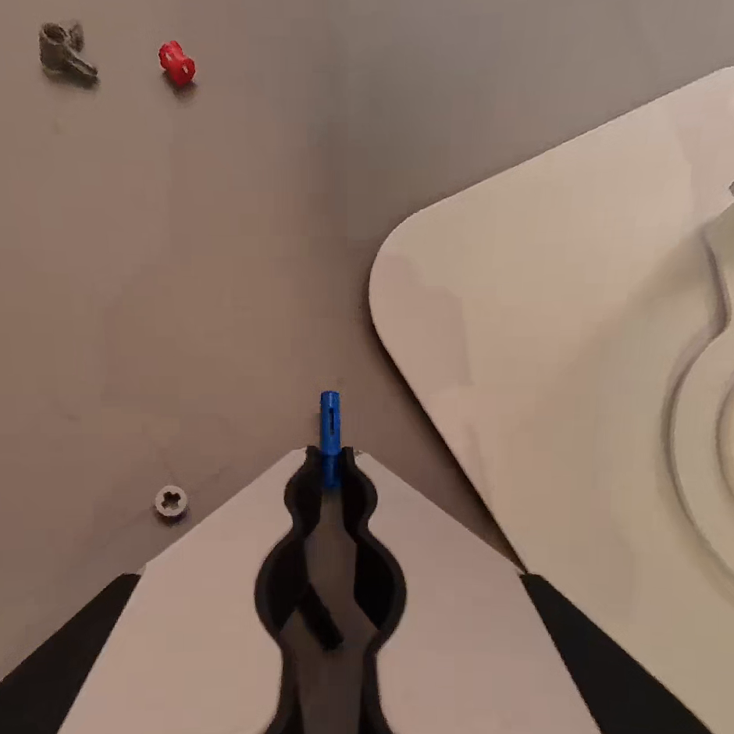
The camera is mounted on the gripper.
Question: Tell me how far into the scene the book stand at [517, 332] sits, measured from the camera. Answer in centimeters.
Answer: The depth is 17.8 cm.

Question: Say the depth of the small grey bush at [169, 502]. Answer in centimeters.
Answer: The small grey bush at [169, 502] sits about 14.7 cm away.

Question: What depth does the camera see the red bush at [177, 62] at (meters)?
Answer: Approximately 0.194 m.

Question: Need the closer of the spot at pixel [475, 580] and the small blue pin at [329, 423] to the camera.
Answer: Looks like the spot at pixel [475, 580].

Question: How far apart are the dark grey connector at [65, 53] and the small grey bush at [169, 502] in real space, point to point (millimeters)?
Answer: Looks like 126 mm.

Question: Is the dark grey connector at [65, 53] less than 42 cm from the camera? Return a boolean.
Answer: True

